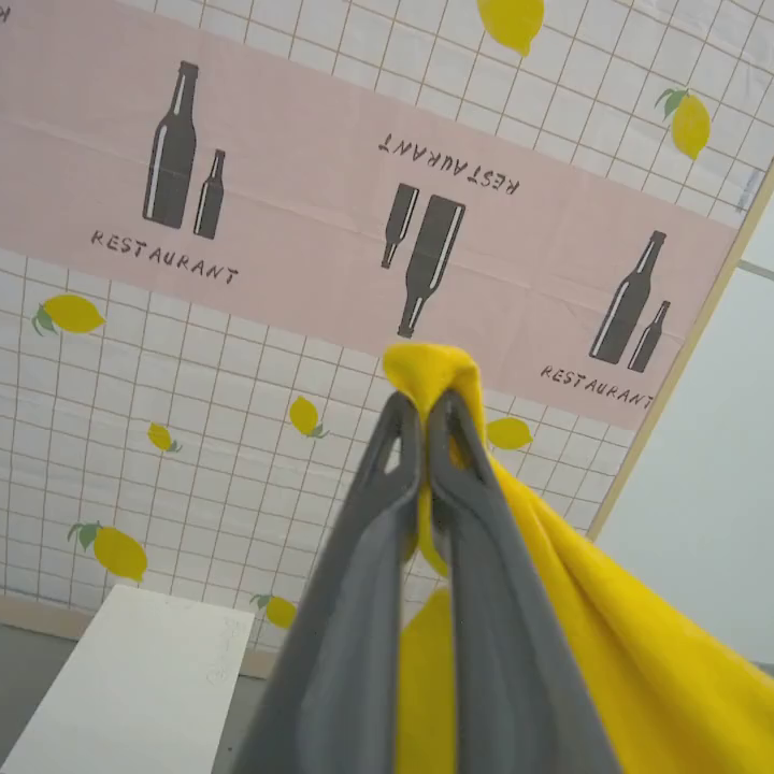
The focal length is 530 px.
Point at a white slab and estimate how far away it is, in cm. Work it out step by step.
Location: (145, 676)
Edges: (57, 678), (226, 715)
Apparent span = sqrt((226 - 57)^2 + (715 - 678)^2) = 173 px
True span ≈ 22.2 cm
Distance = focal length * true span / apparent span = 530 * 22.2 / 173 = 68.0 cm
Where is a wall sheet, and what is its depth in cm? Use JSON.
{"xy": [40, 270], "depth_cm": 63.1}
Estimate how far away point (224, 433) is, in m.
0.726
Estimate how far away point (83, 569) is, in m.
0.793
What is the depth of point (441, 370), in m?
0.096
